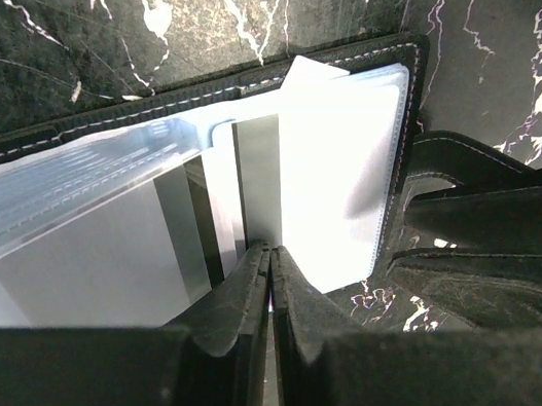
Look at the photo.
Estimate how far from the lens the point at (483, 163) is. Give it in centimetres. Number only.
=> 15.2
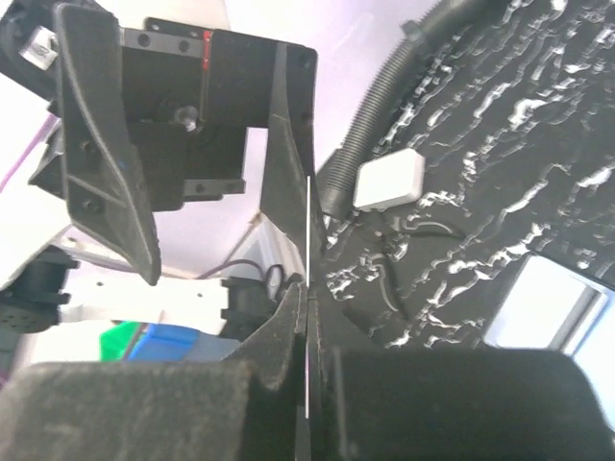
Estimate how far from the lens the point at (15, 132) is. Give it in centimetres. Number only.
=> 64.8
